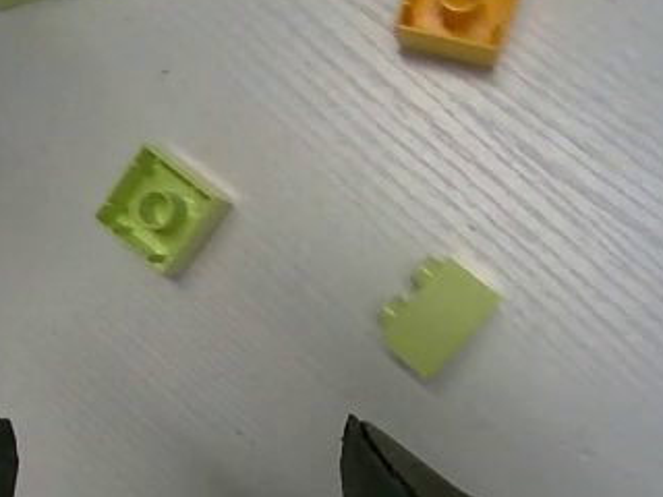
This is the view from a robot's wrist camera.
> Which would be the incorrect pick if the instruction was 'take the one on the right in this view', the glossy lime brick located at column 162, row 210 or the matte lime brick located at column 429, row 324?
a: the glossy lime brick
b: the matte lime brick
a
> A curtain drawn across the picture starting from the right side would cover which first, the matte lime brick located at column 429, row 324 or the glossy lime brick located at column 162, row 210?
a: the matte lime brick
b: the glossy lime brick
a
